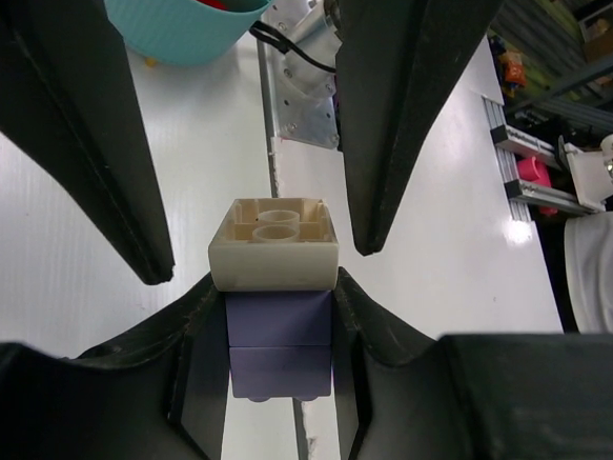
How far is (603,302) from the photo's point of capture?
2.756ft

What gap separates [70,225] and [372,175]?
0.840 feet

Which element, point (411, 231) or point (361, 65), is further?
point (411, 231)

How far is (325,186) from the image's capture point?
44.1cm

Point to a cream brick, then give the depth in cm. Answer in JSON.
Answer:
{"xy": [276, 247], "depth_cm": 10.2}

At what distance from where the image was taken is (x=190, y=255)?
0.328m

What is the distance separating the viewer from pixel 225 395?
122mm

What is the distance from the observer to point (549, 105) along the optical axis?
2786mm

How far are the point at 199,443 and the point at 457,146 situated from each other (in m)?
0.660

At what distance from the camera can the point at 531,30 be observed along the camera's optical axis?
13.615 ft

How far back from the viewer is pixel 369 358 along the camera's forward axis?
0.066 m

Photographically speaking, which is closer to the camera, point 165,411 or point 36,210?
point 165,411

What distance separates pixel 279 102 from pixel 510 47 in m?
3.927

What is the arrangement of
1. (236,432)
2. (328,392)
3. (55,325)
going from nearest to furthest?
(328,392) → (55,325) → (236,432)

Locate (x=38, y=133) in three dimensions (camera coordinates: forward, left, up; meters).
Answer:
(0.065, 0.043, 0.015)

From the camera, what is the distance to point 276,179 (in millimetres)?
403

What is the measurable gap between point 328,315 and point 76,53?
9.1 centimetres

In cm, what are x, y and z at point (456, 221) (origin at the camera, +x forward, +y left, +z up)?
(60.0, -21.8, 1.2)
